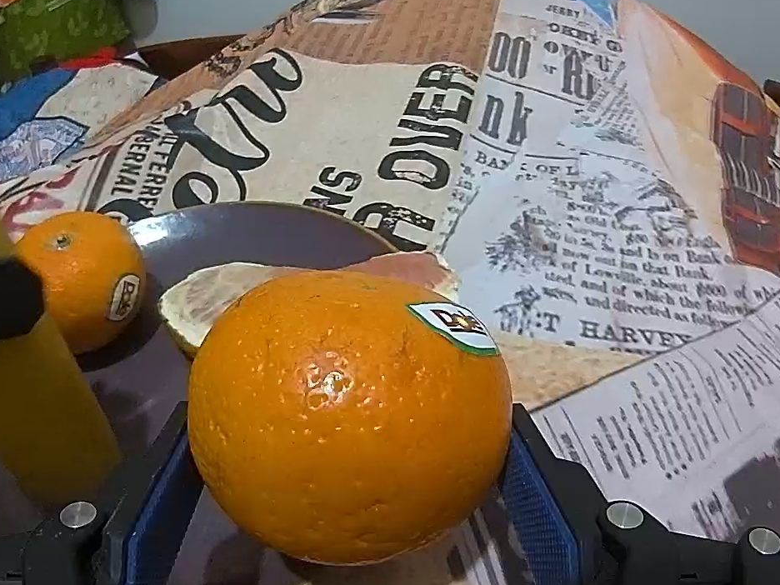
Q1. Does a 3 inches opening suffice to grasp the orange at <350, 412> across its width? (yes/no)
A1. yes

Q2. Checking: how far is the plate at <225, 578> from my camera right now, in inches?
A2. 4.8 inches

